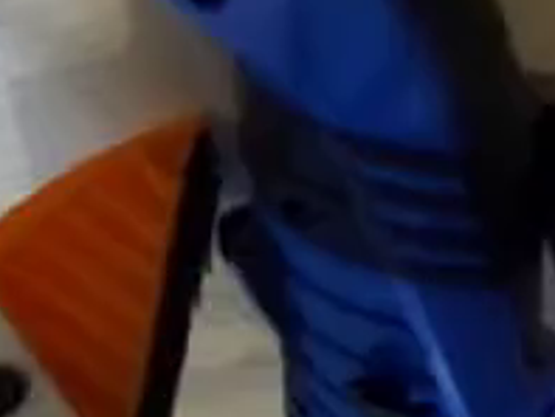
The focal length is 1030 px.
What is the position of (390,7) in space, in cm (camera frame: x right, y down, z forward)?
(1.7, -3.0, 15.1)

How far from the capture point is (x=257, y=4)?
158 mm

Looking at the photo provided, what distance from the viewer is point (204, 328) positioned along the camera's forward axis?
0.22 metres

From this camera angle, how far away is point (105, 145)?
194 millimetres

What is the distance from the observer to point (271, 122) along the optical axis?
17.3cm

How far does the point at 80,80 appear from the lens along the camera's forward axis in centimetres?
18.7

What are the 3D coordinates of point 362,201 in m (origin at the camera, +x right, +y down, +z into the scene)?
(0.014, -0.001, 0.167)

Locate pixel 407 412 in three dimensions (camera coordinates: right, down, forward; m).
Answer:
(0.023, 0.036, 0.183)

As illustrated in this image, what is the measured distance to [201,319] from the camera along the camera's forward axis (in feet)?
0.72

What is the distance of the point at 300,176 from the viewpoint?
0.17m

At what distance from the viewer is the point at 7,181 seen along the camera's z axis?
20.0cm

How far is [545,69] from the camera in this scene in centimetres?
18.0
